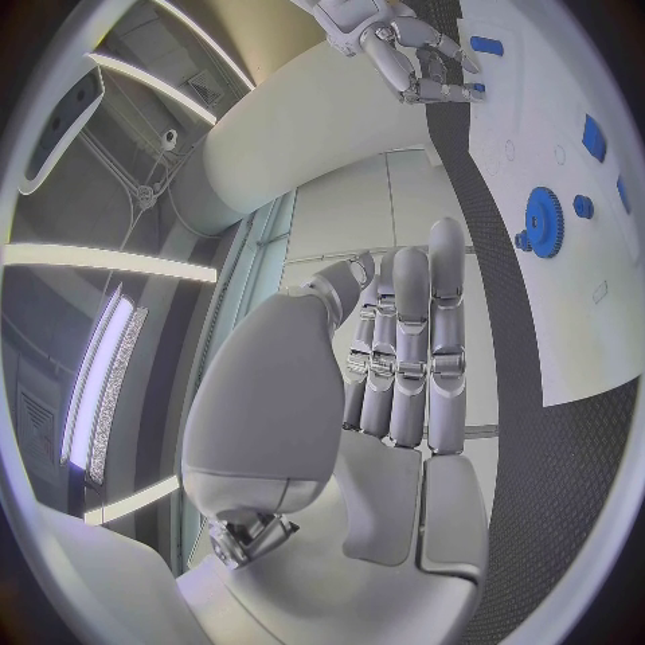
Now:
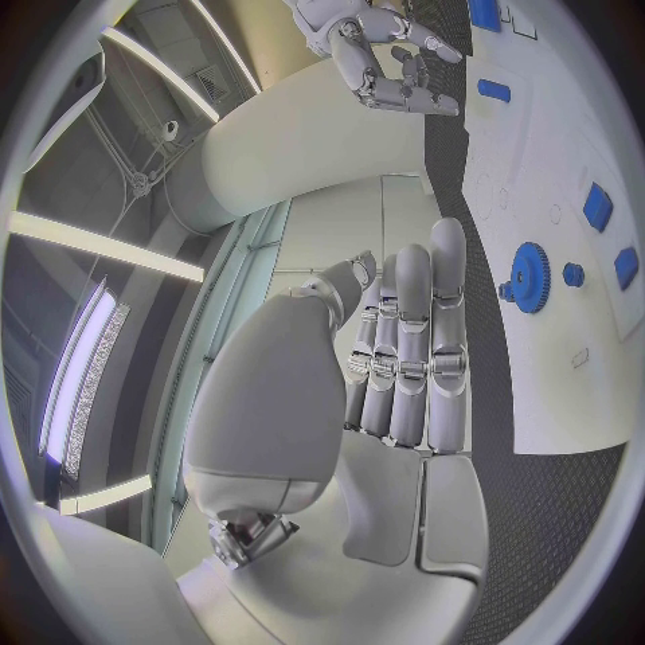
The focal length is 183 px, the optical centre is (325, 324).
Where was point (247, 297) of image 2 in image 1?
[261, 292]
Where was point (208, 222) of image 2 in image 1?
[216, 224]
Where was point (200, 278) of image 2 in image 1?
[214, 279]
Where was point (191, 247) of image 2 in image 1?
[202, 251]
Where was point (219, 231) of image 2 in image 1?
[228, 231]
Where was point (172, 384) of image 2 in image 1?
[194, 386]
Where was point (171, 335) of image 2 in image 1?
[189, 338]
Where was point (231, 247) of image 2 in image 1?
[241, 245]
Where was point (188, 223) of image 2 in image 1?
[197, 228]
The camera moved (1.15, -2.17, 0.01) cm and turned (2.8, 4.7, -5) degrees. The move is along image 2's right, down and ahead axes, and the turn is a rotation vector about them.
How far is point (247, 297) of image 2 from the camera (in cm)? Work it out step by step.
In image 1: (261, 292)
Lens distortion: small
Without the rotation = (261, 292) rotated by (-2.8, -4.7, 5) degrees = (247, 294)
Shift in y = 294 - 297 = -3 px, too small to triangulate
Depth by eye: about 175.6 cm
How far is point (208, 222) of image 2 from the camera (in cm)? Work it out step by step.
In image 1: (216, 224)
Lens distortion: too large to triangulate
Depth by eye: about 152.0 cm
